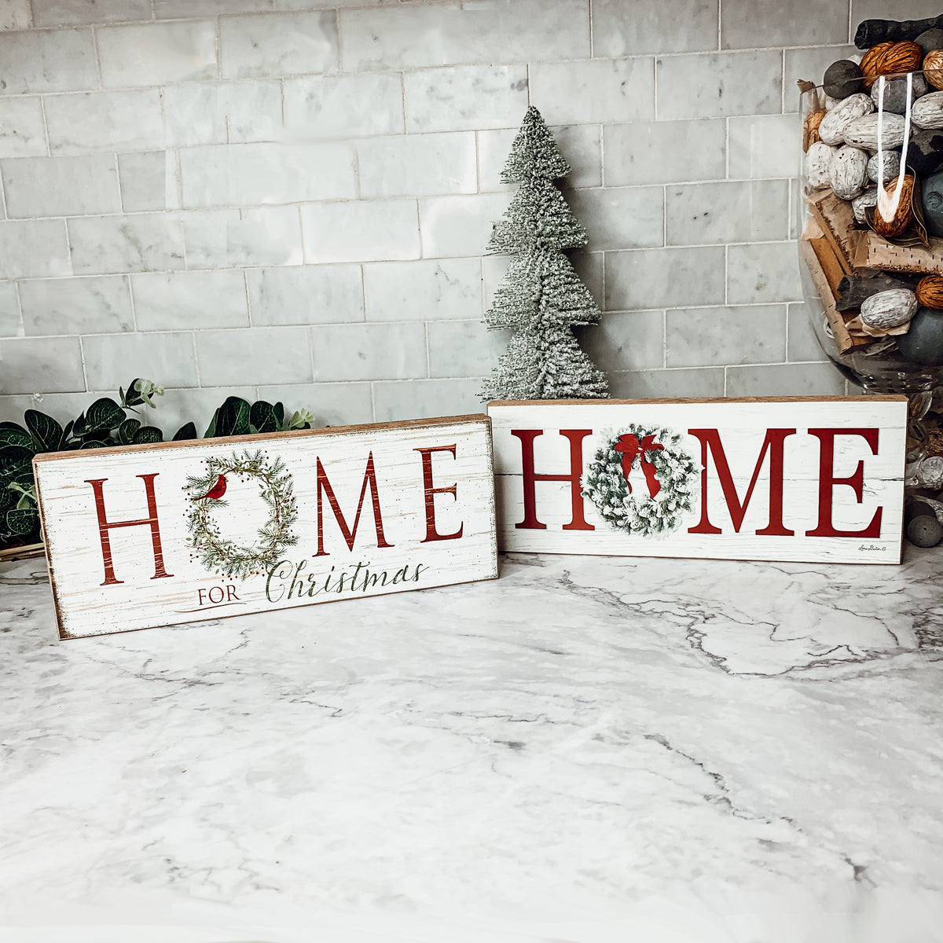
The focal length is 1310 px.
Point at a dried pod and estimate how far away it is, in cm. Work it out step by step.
Position in the image: (900, 212)
Edge pixels: (886, 237), (909, 174)
Size in pixels = sqrt((909 - 886)**2 + (237 - 174)**2) = 67 px
Physical size ~ 6.8 cm
Depth = focal length * physical size / size in pixels = 1310 * 6.8 / 67 = 133.0 cm
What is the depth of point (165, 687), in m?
1.188
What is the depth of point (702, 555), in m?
1.421
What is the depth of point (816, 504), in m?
1.386
